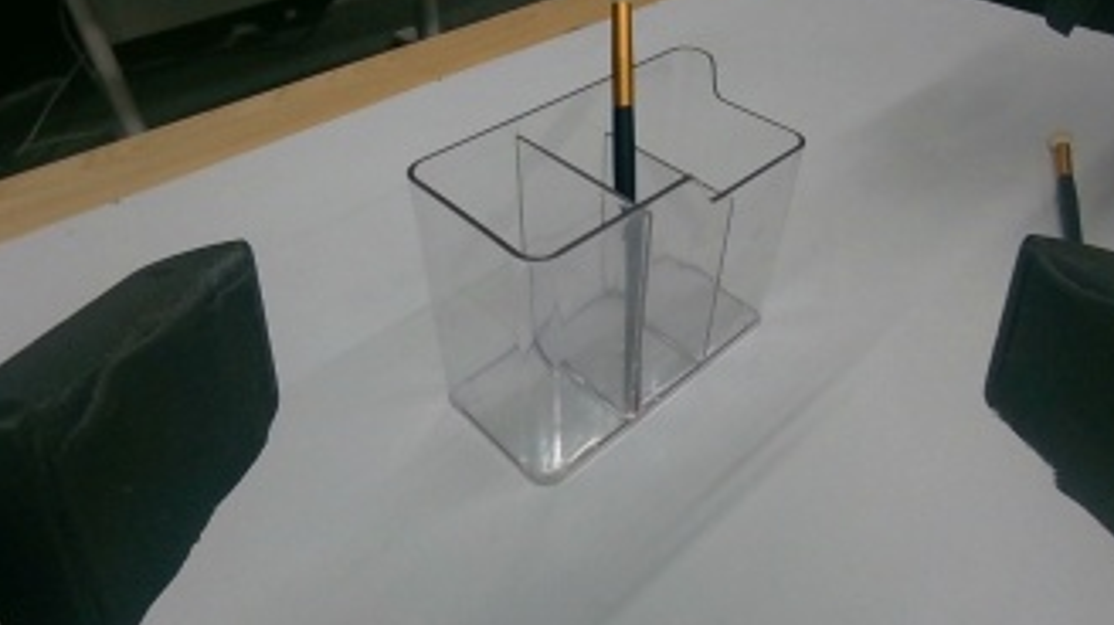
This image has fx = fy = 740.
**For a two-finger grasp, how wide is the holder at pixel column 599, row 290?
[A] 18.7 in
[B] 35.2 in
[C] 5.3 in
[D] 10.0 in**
C

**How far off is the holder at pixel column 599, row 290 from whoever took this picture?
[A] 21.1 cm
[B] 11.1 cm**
A

